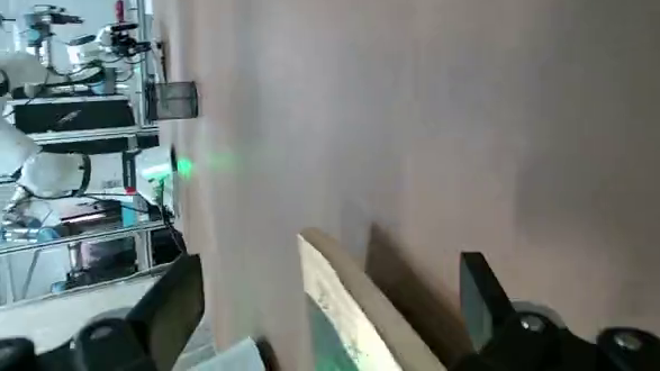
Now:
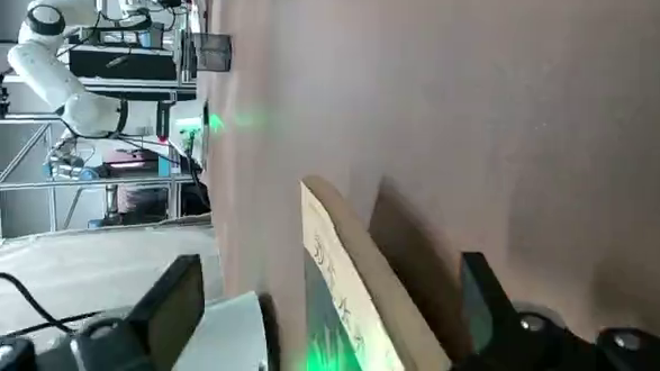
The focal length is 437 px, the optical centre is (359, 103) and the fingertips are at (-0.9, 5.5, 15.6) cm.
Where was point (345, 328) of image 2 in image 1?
[357, 365]
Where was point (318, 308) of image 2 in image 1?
[329, 349]
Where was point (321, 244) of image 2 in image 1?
[324, 290]
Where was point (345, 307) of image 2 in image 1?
[356, 347]
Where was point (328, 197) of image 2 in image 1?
[327, 246]
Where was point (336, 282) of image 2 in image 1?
[344, 324]
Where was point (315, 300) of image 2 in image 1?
[325, 342]
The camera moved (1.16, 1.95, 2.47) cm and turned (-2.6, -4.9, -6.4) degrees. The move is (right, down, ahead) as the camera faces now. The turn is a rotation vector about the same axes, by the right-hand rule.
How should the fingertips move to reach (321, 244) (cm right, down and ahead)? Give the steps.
Same point in image 1: (324, 290)
Lens distortion: small
With the camera's turn undone = (324, 290) rotated by (2.6, 4.9, 6.4) degrees = (343, 263)
Disparity in x = 343 - 321 = 22 px
Pixels from centre = 343 - 359 = -16 px
Depth = (focal length · move right - pixels from centre · move ahead) / disparity = (437 · 1.16 - (-16) · 2.47) / 22 = (506.92 - (-39.52)) / 22 = 546.44 / 22 = 24.8 cm
Right of the camera = (x - centre x) · depth / focal length = (321 - 359) · 24.8 / 437 = -2.2 cm
Down from the camera = (y - centre y) · depth / focal length = (244 - 103) · 24.8 / 437 = 8.0 cm
Offset = (right, down, depth) - fingertips = (-2.2, 8.0, 24.8) - (-0.9, 5.5, 15.6) = (-1.3, 2.5, 9.2) cm
Between the fingers? no
